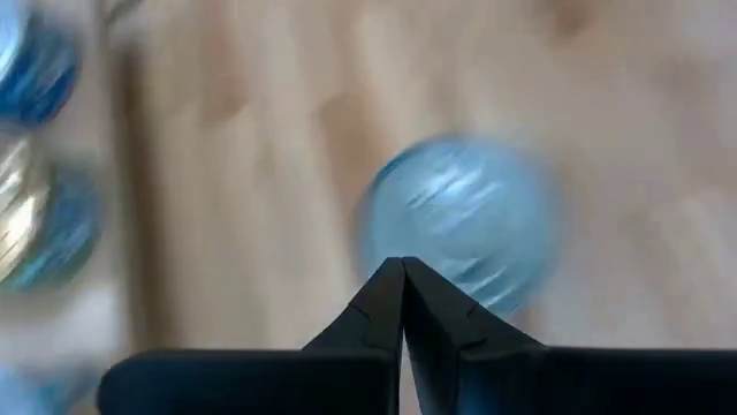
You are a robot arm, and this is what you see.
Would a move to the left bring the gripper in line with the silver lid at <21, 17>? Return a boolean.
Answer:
True
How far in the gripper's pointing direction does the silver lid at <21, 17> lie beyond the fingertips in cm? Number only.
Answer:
14.2
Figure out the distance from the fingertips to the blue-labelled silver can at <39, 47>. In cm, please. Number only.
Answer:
26.5
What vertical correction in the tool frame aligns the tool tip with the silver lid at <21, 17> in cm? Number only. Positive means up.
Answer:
8.7
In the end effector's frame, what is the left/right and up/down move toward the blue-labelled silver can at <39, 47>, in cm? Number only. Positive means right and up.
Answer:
(-20.9, 7.2)
